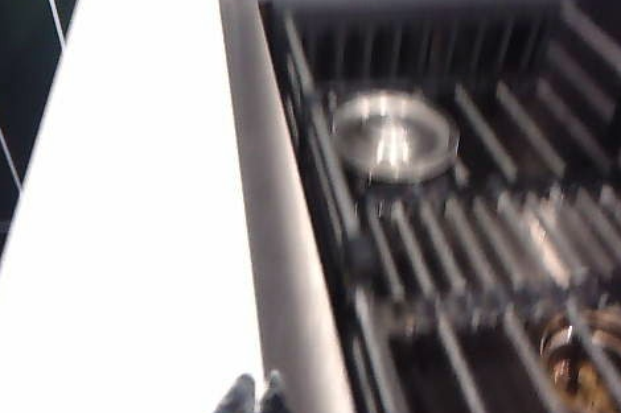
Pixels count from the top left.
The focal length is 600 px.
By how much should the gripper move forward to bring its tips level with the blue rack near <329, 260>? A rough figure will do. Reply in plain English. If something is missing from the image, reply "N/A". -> N/A
